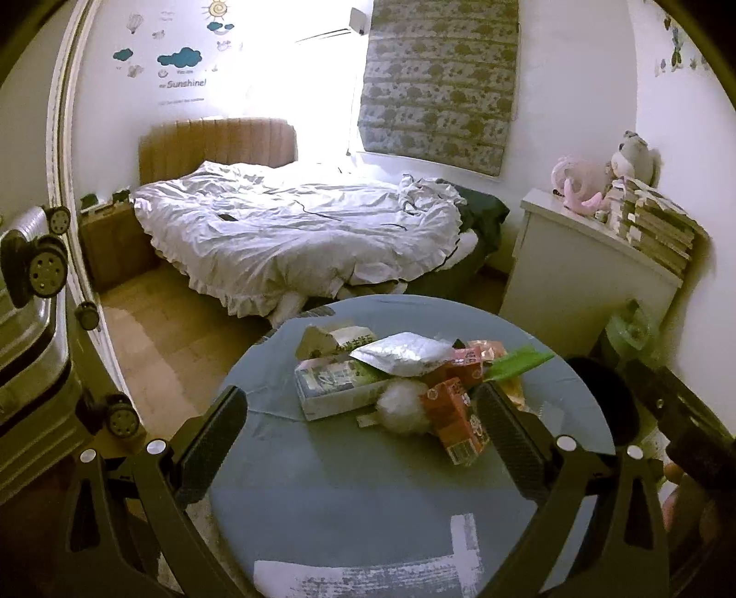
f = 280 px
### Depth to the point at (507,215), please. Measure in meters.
1.71 meters

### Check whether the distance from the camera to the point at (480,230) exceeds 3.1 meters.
no

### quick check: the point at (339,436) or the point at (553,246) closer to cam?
the point at (339,436)

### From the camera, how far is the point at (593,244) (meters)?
0.58 meters

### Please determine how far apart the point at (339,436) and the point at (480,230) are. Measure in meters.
1.55 meters

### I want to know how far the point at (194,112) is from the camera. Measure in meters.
1.63 meters

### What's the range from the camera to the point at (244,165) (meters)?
2.07 meters

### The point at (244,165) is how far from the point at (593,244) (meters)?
2.46 meters

